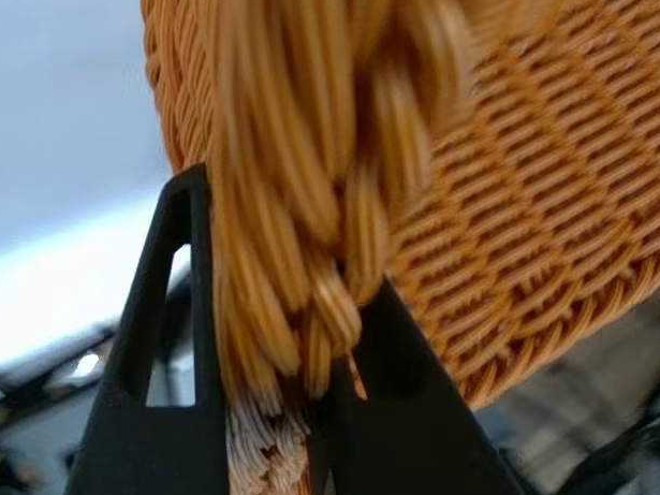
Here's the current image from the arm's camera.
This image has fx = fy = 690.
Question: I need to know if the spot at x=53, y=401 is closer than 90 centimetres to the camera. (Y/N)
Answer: Y

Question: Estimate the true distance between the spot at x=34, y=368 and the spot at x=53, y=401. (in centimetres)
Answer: 3.0

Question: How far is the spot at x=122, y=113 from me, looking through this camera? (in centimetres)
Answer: 30.0

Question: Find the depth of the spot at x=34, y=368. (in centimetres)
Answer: 37.9

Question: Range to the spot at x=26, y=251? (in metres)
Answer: 0.308

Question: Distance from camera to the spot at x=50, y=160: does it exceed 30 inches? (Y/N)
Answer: N

